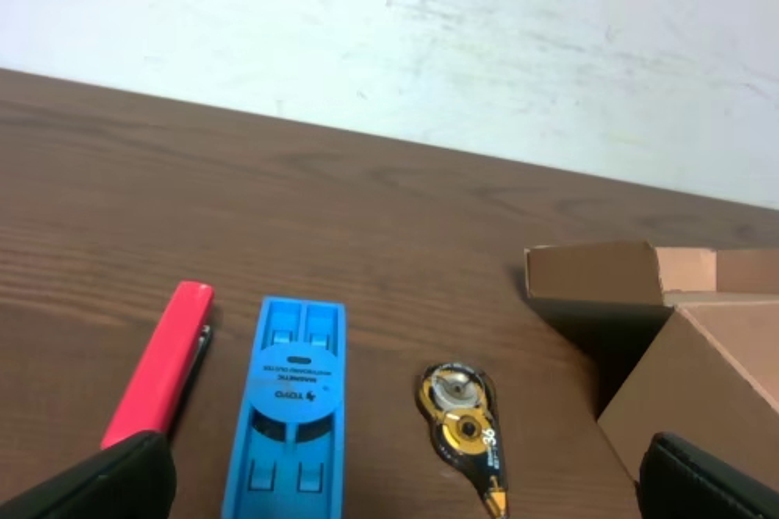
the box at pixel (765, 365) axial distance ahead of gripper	20 centimeters
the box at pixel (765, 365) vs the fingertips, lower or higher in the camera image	higher
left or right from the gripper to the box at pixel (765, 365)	right
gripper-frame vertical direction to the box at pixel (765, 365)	down
